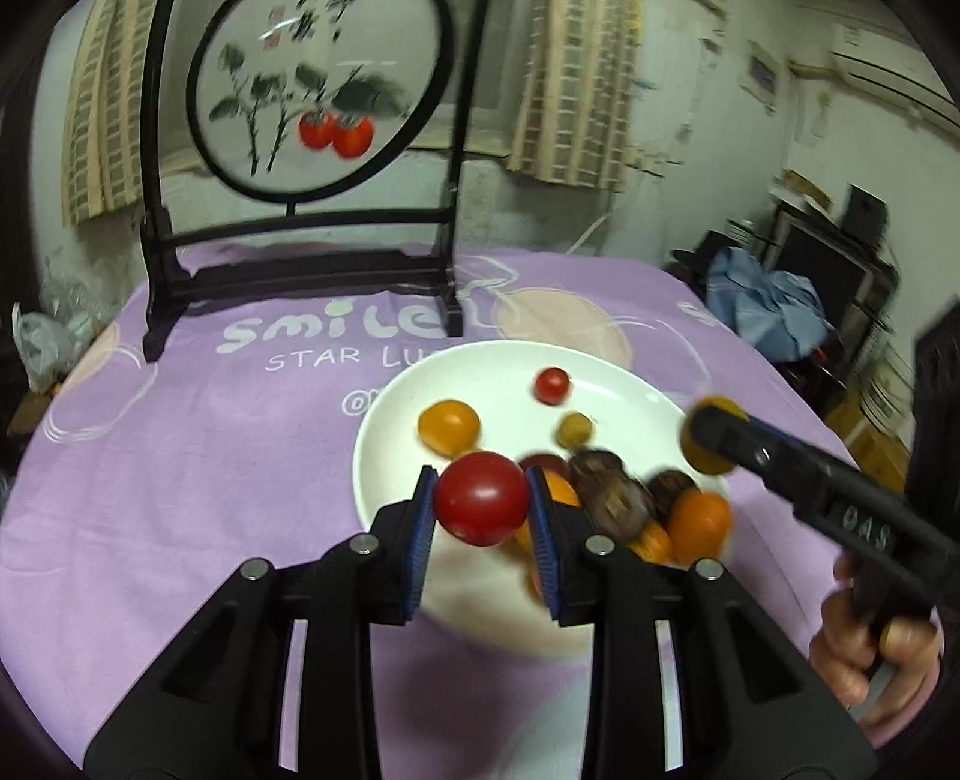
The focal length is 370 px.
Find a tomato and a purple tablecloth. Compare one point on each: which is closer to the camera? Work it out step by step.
Tomato: pixel (482, 506), depth ≈ 9.9 cm
Purple tablecloth: pixel (180, 480), depth ≈ 18.5 cm
Compare the depths: 9.9 < 18.5
Closer: tomato
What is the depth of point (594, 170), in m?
0.819
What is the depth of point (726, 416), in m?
0.133
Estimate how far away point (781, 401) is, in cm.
35.7
